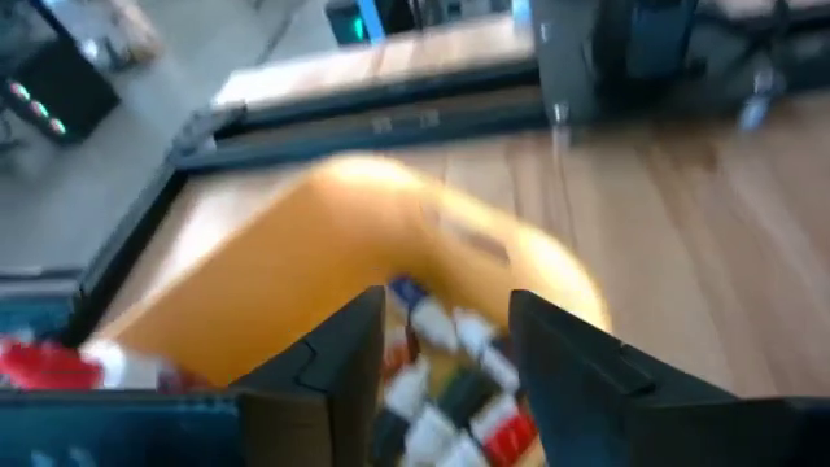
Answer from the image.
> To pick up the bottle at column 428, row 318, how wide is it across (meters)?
0.016 meters.
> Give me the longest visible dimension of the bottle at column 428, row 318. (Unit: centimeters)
4.4 centimeters.
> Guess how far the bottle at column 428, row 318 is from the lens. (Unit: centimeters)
18.5 centimeters.
